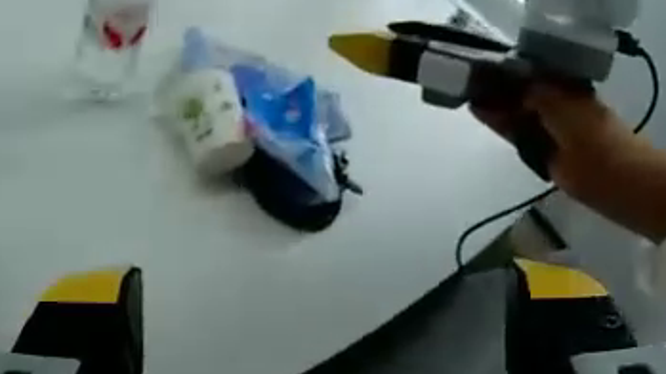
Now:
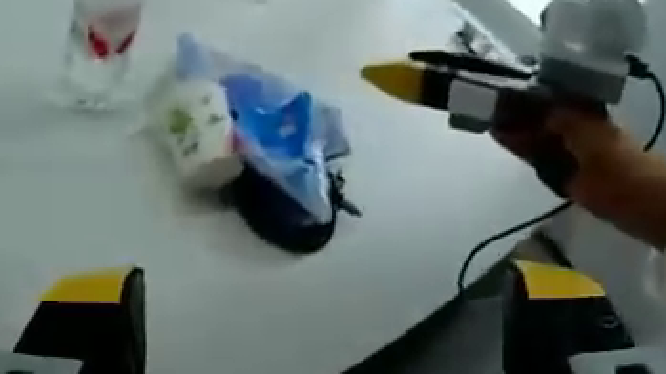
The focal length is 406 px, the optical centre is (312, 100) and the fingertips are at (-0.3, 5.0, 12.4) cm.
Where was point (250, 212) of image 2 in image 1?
[261, 193]
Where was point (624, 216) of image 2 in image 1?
[613, 204]
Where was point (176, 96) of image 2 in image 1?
[188, 85]
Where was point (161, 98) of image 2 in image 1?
[172, 87]
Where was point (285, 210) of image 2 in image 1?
[294, 190]
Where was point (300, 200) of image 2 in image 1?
[308, 180]
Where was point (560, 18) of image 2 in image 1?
out of view
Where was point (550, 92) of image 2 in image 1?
[530, 67]
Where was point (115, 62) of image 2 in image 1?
[126, 54]
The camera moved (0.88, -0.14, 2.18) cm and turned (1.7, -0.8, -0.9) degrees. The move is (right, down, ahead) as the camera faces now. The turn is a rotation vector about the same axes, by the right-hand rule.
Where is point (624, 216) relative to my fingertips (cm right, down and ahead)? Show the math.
Match in image 1: (613, 204)
Lens distortion: too large to triangulate
Estimated depth: about 20.4 cm
Right of the camera: about 21.0 cm
Down from the camera: about 7.8 cm
Offset = (right, down, depth) - fingertips = (21.0, 7.8, 20.4) - (-0.3, 5.0, 12.4) = (21.3, 2.8, 8.0) cm
Between the fingers? no
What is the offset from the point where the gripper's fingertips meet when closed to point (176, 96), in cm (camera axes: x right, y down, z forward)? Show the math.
Match in image 1: (188, 85)
Lens distortion: too large to triangulate
Estimated depth: about 32.9 cm
Right of the camera: about -11.4 cm
Down from the camera: about -0.3 cm
Offset = (right, down, depth) - fingertips = (-11.4, -0.3, 32.9) - (-0.3, 5.0, 12.4) = (-11.1, -5.3, 20.5) cm
Between the fingers? no
